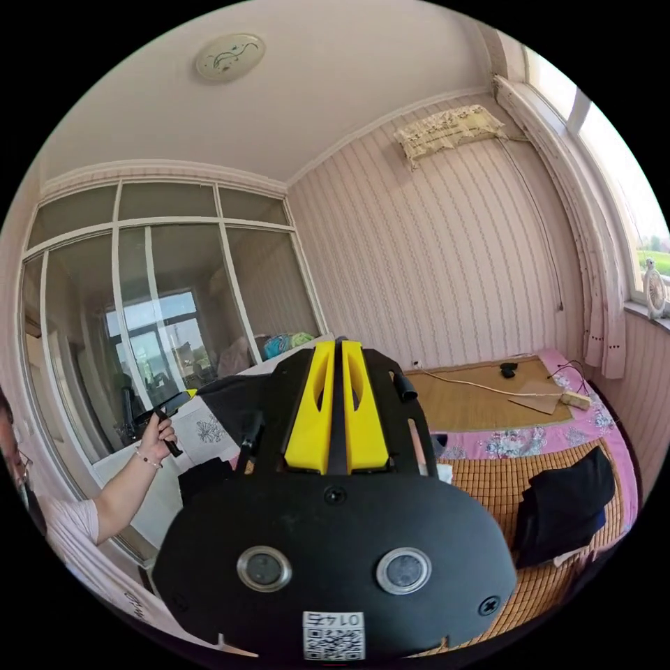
| measured depth of the surface at (202, 216) | 1.3 m |
| the surface at (242, 362) to the surface at (451, 349) dist | 1.8 m |
| the surface at (440, 208) camera depth | 1.2 m |
| the surface at (242, 362) range from camera | 1.5 m |
| sensor-to-surface at (451, 349) distance | 1.5 m |
| the surface at (175, 299) to the surface at (203, 352) straight line | 0.5 m |
| the surface at (203, 352) z distance from camera | 1.3 m |
